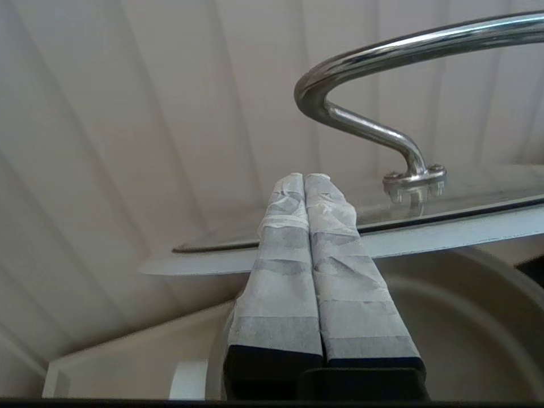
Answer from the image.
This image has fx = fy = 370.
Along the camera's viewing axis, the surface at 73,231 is 40.2 centimeters out.
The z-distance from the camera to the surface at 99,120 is 33.7 centimeters.
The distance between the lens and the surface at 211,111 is 36.1 centimeters.
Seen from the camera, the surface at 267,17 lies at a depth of 32.3 centimeters.
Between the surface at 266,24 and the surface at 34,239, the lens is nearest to the surface at 266,24.
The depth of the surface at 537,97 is 46.1 centimeters.
